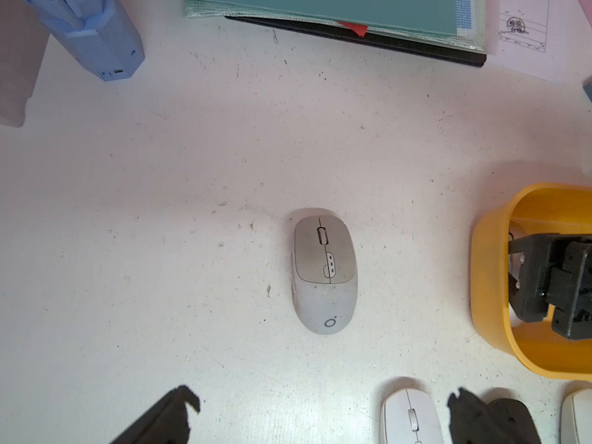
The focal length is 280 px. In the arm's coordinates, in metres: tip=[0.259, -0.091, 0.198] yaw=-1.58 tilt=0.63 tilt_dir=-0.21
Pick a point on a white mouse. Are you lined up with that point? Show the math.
White mouse: pixel (324, 260)
Spot straight below the gripper: (290, 331)
Error right in the image ≈ 0.028 m
Error up in the image ≈ 0.063 m
Image right, in the arm's axes = (cos(yaw), sin(yaw)) = (cos(-1.58), sin(-1.58)) = (-0.009, -1.000)
Image up, in the arm's axes = (-sin(yaw), cos(yaw)) = (1.000, -0.009)
Move = error right × image right + error up × image up = 0.028 × (-0.009, -1.000) + 0.063 × (1.000, -0.009) = (0.063, -0.029) m
Target = tip + move = (0.259, -0.091) + (0.063, -0.029) = (0.322, -0.120) m
Distance to move = √(0.063² + (-0.029)²) = 0.069 m
Lined up (within 0.02 m)? 0.069 ≥ 0.02, so no
